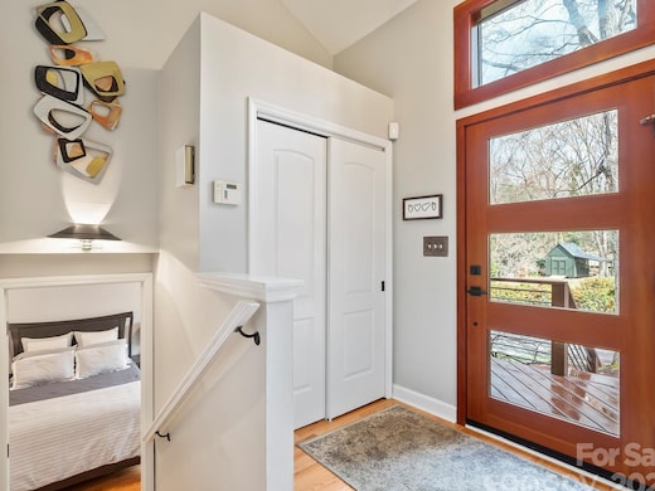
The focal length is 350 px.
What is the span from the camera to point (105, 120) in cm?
229

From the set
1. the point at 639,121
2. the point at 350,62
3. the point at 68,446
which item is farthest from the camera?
the point at 350,62

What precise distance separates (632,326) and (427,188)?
1.55m

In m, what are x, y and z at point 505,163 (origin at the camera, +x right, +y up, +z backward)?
(1.24, 0.58, -2.56)

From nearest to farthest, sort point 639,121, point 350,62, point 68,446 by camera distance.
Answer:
point 639,121 < point 68,446 < point 350,62

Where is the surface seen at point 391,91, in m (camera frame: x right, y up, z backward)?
(0.56, 1.40, -3.24)

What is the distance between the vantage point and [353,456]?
2272 mm

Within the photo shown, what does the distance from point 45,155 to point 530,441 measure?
3644 mm

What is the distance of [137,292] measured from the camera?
16.4 feet

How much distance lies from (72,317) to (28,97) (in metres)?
3.37

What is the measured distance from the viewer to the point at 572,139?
230 centimetres

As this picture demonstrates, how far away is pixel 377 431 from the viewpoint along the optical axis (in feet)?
8.48

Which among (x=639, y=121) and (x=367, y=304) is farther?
(x=367, y=304)

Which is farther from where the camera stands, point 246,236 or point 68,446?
point 68,446

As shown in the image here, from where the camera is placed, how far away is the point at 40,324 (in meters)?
4.15

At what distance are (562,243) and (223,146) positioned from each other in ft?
7.18

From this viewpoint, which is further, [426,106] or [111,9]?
[426,106]

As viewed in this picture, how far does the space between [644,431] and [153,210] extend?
3290 mm

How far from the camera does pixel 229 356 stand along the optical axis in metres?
1.56

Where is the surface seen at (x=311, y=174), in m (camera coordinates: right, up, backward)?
(-0.13, 0.54, -2.67)

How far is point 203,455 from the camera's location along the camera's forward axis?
179cm

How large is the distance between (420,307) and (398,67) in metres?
2.12

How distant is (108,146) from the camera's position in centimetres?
232
